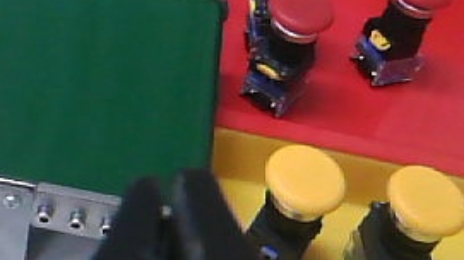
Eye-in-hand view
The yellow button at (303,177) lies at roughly 39.1 centimetres from the camera.
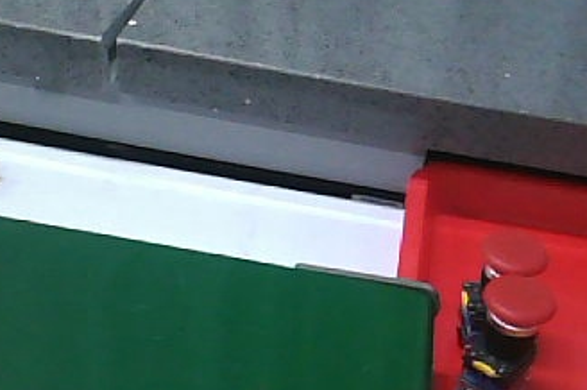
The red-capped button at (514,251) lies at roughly 49.3 centimetres from the camera.
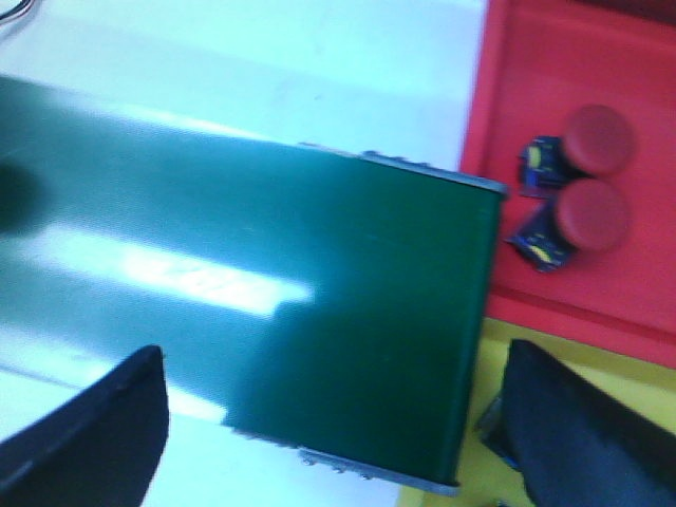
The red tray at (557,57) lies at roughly 36.2 centimetres from the camera.
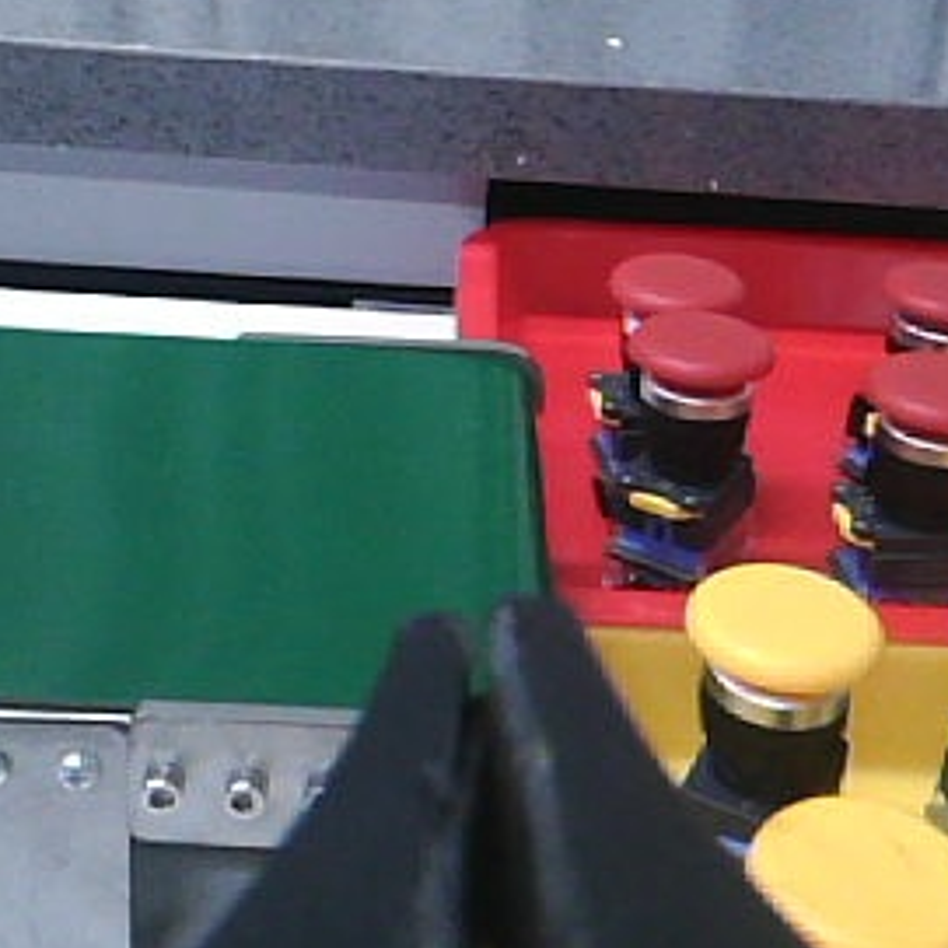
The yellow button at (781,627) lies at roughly 32.8 centimetres from the camera.
